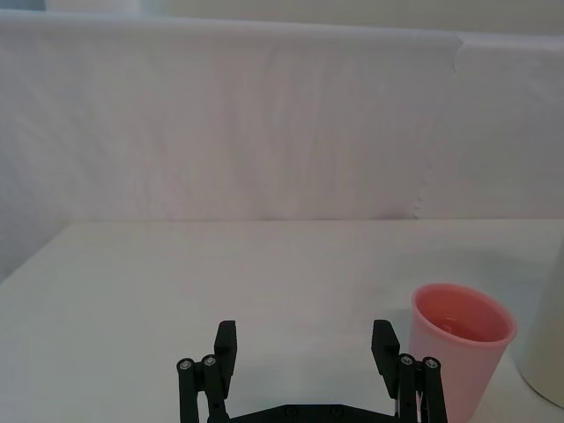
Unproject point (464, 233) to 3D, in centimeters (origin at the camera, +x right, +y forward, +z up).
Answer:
(31.3, 60.6, -3.9)

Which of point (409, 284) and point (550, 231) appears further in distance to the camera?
point (550, 231)

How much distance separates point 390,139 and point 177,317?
1.386 ft

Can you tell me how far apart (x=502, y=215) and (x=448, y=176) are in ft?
0.498

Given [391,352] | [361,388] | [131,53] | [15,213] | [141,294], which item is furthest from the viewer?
[15,213]

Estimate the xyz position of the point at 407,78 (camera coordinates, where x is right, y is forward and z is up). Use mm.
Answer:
(188, 533, 204)

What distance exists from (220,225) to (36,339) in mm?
306

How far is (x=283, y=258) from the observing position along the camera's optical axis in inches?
20.06

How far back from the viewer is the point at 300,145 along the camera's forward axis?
568 mm

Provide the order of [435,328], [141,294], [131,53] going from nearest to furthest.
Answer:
[435,328] < [141,294] < [131,53]

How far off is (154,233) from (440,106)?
503 millimetres

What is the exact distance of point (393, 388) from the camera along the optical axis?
0.146 meters

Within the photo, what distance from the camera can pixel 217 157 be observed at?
565mm

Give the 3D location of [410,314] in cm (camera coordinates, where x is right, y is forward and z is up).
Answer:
(14.3, 39.9, -11.8)

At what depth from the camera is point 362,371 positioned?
330 mm

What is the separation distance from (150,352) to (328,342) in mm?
178

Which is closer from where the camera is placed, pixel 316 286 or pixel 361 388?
pixel 361 388

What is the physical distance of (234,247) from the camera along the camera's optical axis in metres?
0.533

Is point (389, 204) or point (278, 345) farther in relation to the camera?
point (389, 204)

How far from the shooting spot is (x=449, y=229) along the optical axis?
618 millimetres

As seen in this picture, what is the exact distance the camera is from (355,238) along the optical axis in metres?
0.576

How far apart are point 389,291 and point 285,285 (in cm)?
13.4

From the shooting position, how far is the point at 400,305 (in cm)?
41.8
